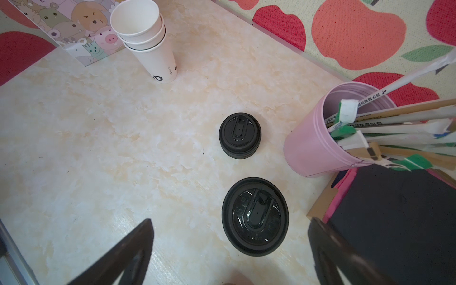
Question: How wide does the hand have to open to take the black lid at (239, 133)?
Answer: About 86 mm.

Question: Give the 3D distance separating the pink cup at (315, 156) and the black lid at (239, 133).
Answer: Around 139 mm, point to point.

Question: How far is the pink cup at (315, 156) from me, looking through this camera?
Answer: 245 mm.

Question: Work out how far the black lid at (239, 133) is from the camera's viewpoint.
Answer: It's about 319 mm away.

